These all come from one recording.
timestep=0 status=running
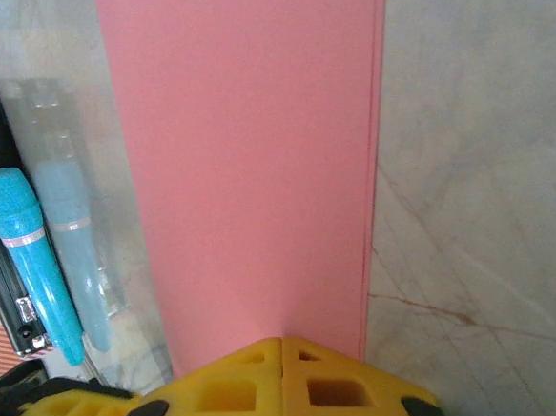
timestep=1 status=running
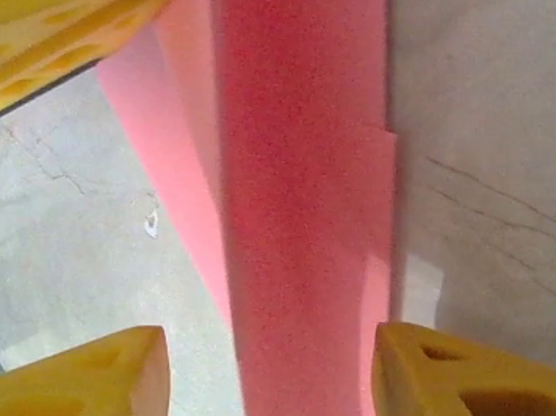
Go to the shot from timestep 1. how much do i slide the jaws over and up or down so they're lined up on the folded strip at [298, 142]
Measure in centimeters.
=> right 0.5 / up 2.3
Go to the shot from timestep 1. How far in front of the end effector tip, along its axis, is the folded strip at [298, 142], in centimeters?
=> 2.7
